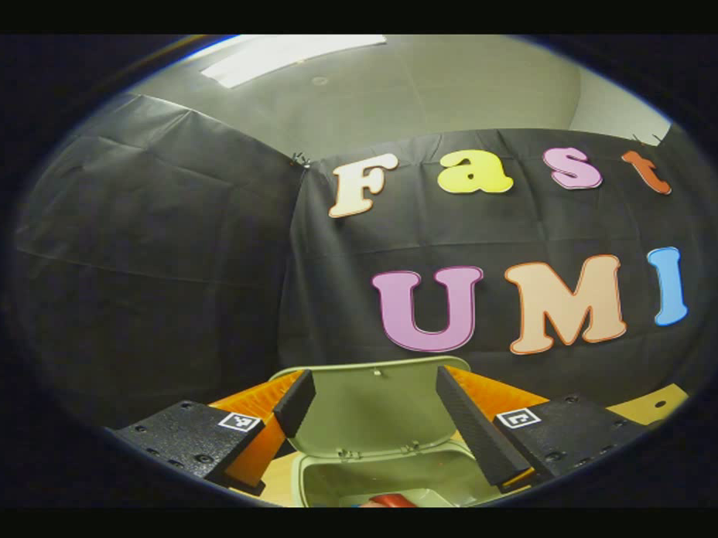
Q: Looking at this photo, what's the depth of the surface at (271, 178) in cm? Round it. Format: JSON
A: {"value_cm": 84}
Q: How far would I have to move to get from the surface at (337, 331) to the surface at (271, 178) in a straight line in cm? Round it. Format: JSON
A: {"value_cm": 68}
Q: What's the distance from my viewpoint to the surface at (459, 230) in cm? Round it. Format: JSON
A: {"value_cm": 63}
